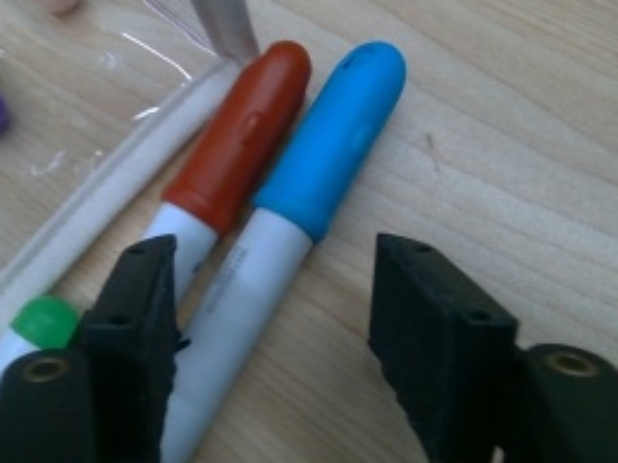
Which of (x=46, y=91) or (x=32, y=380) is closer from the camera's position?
(x=32, y=380)

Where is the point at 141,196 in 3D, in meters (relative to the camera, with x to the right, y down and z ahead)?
(-0.040, -0.008, 0.119)

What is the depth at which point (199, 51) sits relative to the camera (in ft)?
0.43

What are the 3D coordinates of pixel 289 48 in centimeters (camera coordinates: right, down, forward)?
(-0.5, -4.1, 11.7)

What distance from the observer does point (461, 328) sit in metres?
0.07

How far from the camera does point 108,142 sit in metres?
0.12

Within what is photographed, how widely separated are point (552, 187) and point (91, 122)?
0.364ft

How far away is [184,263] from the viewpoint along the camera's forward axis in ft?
0.35

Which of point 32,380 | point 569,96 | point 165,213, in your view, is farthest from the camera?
point 569,96

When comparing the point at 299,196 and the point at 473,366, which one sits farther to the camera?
the point at 299,196

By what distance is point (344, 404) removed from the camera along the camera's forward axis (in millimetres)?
114

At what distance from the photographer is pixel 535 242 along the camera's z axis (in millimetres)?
124

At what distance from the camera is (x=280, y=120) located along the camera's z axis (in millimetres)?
116

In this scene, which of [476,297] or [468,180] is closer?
[476,297]

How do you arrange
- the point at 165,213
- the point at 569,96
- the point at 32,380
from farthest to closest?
the point at 569,96
the point at 165,213
the point at 32,380

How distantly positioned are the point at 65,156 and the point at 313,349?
0.253 ft

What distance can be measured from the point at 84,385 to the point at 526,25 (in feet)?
0.43

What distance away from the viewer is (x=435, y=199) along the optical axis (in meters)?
0.12

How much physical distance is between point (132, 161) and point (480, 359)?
0.09 meters

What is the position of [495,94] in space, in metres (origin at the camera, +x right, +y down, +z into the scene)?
(0.044, -0.033, 0.132)

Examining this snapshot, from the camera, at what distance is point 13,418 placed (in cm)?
5.2

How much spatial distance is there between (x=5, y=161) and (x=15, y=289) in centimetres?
3.6

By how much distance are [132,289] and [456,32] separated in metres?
0.11
